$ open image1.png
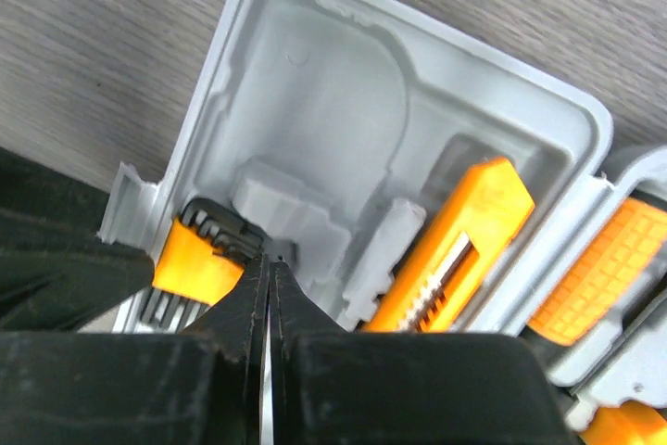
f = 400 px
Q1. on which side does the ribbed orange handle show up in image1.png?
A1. Right.

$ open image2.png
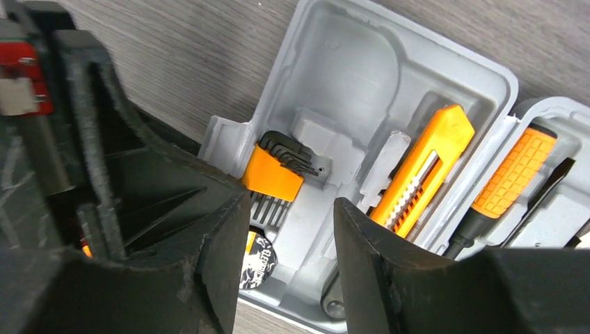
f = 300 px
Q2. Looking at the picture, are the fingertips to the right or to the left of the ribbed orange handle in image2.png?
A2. Left.

